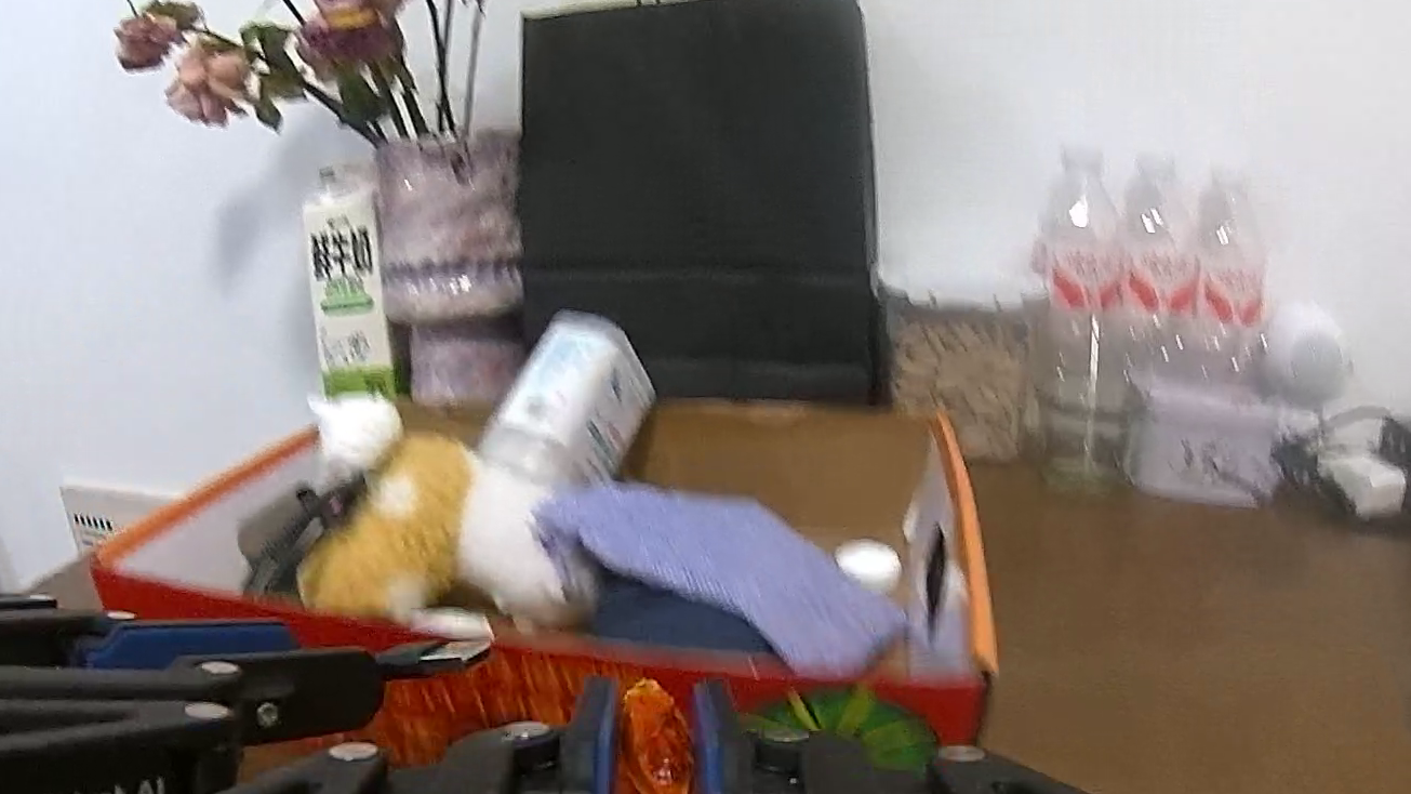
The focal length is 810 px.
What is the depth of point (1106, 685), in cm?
28.4
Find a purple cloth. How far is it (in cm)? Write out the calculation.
Location: (728, 553)
Edges: (582, 490), (886, 643)
Apparent size = sqrt((886 - 582)^2 + (643 - 490)^2) = 340 px
Actual size: about 14.1 cm
Depth = focal length * actual size / apparent size = 810 * 14.1 / 340 = 33.6 cm
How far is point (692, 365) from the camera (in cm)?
56.1
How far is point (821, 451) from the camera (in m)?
0.40
